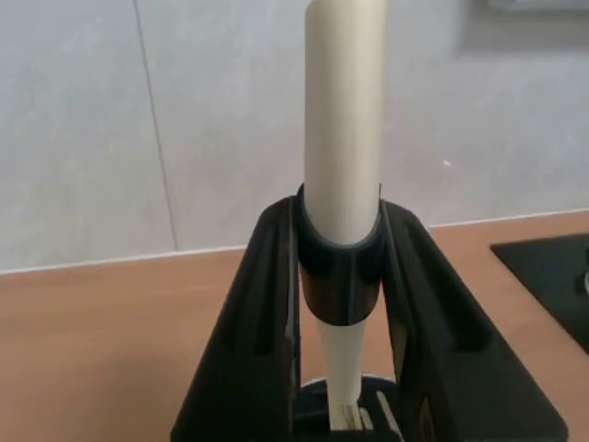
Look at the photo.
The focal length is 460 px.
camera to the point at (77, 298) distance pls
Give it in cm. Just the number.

61.5

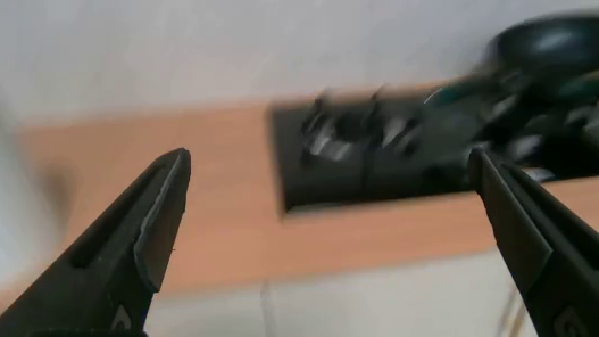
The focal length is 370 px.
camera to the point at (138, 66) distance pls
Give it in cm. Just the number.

87.4

